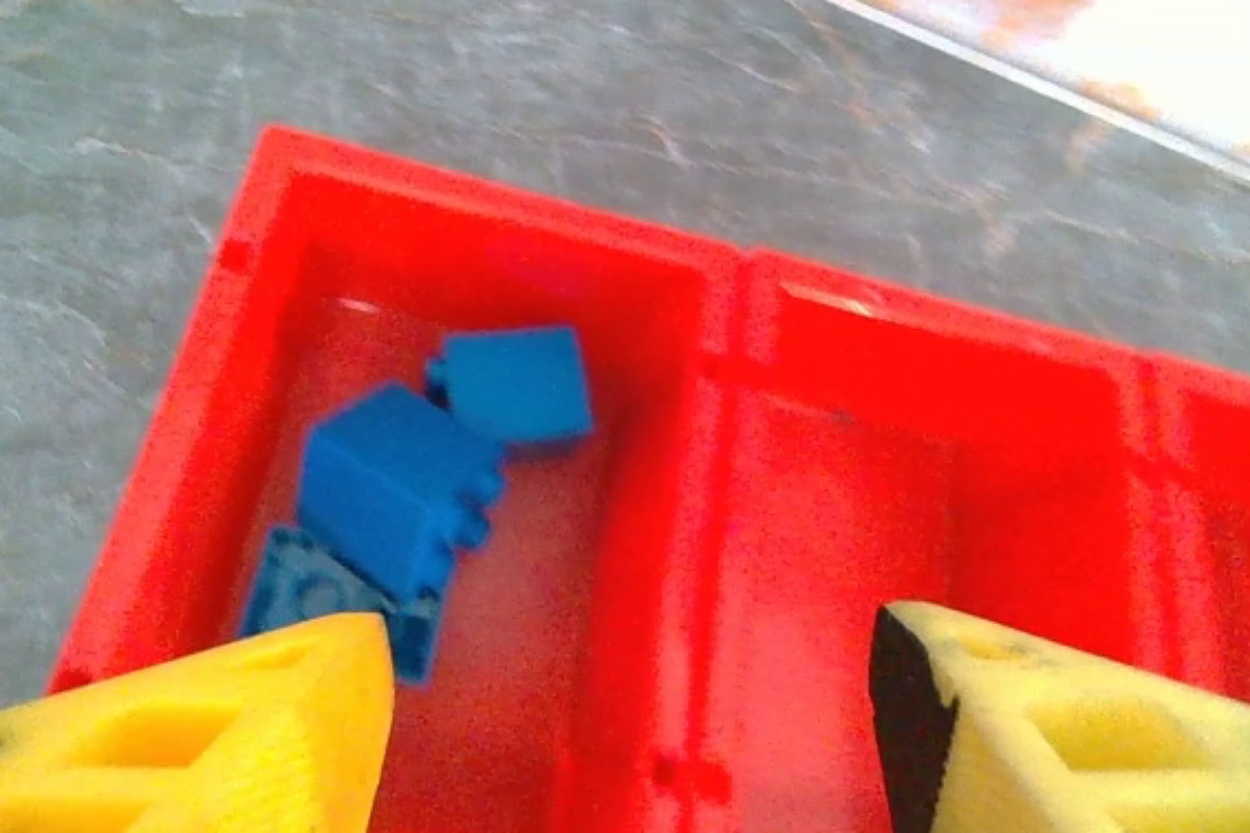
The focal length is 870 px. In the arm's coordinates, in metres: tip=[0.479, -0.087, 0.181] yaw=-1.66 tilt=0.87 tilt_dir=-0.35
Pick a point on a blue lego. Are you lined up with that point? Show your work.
Blue lego: pixel (516, 384)
Spot straight below the gripper: (461, 669)
Offset right in the picture ≈ 0.007 m
Offset up in the picture ≈ 0.074 m
Picture right, in the arm's axes = (cos(yaw), sin(yaw)) = (cos(-1.66), sin(-1.66)) = (-0.089, -0.996)
Picture up, in the arm's axes = (-sin(yaw), cos(yaw)) = (0.996, -0.089)
Move = offset right * picture right + offset up * picture up = 0.007 * (-0.089, -0.996) + 0.074 * (0.996, -0.089) = (0.073, -0.014) m
Goal = tip + move = (0.479, -0.087) + (0.073, -0.014) = (0.552, -0.101) m
Distance to move = sqrt(0.073^2 + (-0.014)^2) = 0.074 m
Lined up (within 0.02 m)? 0.074 >= 0.02, so no
